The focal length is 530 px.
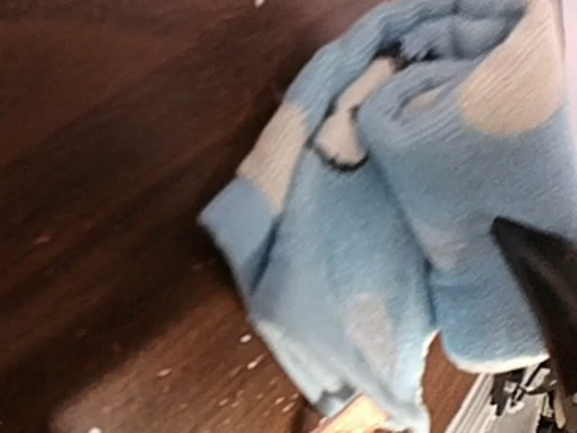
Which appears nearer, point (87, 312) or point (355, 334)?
point (87, 312)

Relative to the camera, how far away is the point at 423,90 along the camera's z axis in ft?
0.408

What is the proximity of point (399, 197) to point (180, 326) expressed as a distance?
0.215ft

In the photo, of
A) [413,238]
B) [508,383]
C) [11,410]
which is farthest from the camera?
[508,383]

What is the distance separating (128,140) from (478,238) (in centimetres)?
10.0

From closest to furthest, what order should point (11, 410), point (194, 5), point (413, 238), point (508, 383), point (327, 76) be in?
point (11, 410)
point (194, 5)
point (327, 76)
point (413, 238)
point (508, 383)

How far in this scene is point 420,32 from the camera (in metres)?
0.131

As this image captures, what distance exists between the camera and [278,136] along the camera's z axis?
0.124 m

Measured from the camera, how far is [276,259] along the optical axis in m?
0.122

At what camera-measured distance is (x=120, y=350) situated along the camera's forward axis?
4.21 inches

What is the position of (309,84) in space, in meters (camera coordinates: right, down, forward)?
(0.006, -0.033, 0.129)

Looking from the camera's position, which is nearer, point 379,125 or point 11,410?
point 11,410

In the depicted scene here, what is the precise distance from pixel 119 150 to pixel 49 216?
19 millimetres

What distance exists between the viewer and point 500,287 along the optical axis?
0.154m

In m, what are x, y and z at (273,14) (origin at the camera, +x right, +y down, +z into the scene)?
(-0.003, -0.051, 0.128)

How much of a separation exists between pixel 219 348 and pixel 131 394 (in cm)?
2.8

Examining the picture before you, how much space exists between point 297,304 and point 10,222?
67 millimetres

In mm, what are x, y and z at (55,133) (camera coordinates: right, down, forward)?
(-41, -15, 88)

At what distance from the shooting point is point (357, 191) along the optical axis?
0.134m

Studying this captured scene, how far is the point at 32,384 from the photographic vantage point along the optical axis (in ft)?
0.297

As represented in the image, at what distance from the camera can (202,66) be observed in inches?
4.46

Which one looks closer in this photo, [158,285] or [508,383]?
[158,285]

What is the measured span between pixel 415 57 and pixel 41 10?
0.300ft
